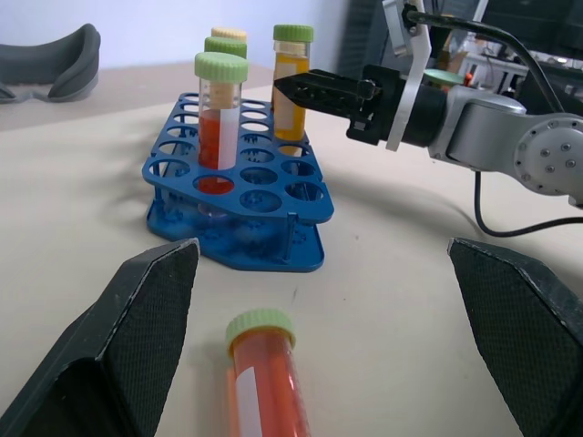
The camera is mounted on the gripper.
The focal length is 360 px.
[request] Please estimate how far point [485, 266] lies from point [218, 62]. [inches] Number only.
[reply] 8
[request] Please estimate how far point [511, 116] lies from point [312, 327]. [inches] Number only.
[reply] 8
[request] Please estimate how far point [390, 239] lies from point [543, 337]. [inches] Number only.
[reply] 9
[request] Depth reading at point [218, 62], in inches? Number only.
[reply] 9
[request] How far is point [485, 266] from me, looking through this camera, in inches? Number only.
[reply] 3
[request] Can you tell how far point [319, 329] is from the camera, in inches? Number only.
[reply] 8
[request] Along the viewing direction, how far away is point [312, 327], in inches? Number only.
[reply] 8
